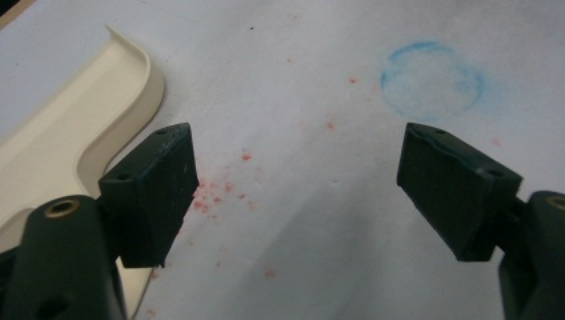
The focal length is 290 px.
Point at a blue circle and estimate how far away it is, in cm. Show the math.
Pixel: (432, 82)
Opposite edges: (392, 53), (462, 111)
Size in the image = sqrt((462 - 392)^2 + (111 - 53)^2) = 91 px
Actual size: about 4.7 cm
Distance from the camera = focal length * actual size / size in the image = 290 * 4.7 / 91 = 15.0 cm
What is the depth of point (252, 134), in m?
0.156
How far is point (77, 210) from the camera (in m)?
0.070
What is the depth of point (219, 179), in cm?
14.9
